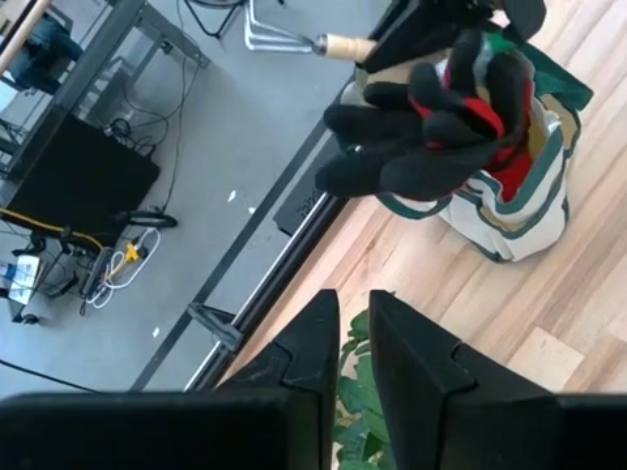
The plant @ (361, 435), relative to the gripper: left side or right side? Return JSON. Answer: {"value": "right"}
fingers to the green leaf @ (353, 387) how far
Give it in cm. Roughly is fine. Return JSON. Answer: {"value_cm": 22}
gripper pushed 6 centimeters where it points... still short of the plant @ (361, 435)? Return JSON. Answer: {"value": true}
